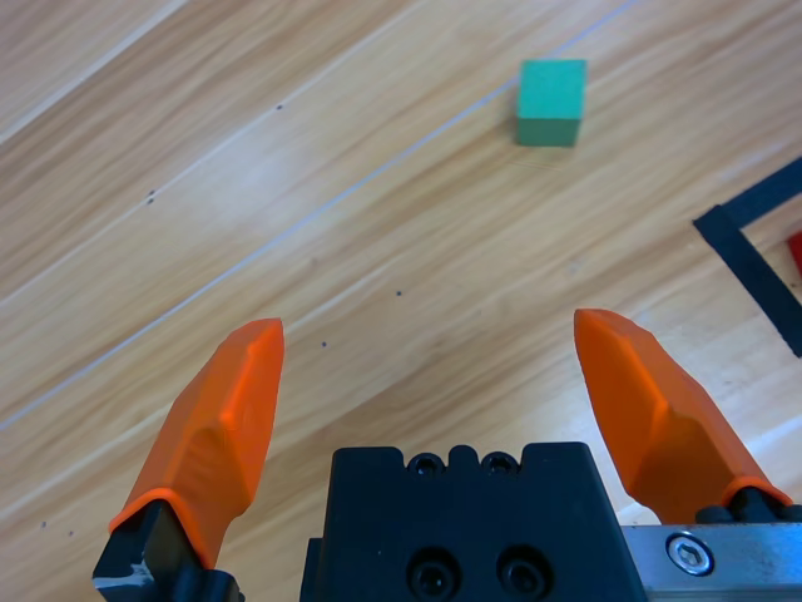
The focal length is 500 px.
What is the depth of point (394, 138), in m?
0.37
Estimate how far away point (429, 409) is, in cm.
34.1
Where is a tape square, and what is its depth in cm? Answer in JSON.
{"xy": [752, 257], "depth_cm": 30.6}
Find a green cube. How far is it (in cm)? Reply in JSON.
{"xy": [552, 102], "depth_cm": 30.8}
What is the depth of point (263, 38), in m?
0.41
